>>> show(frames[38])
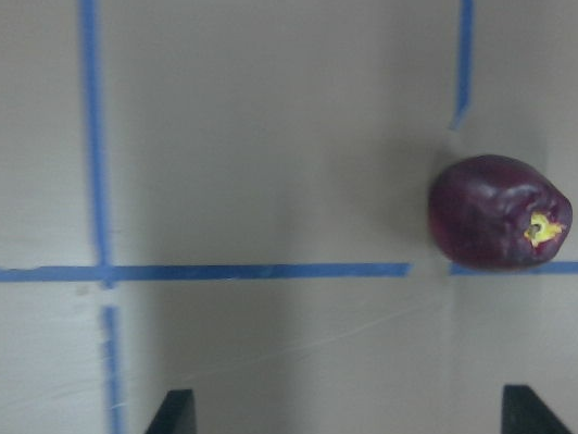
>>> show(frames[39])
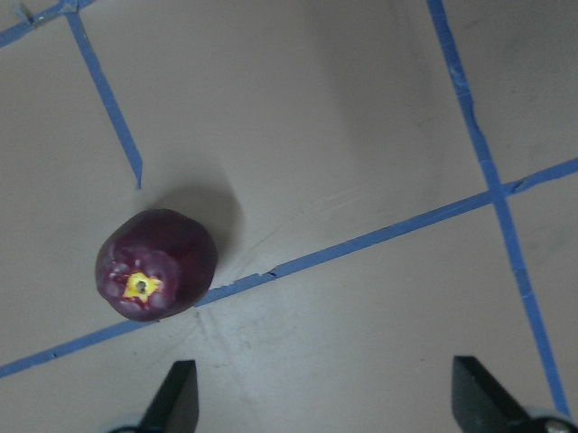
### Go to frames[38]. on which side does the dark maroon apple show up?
right

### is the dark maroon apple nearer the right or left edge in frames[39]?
left

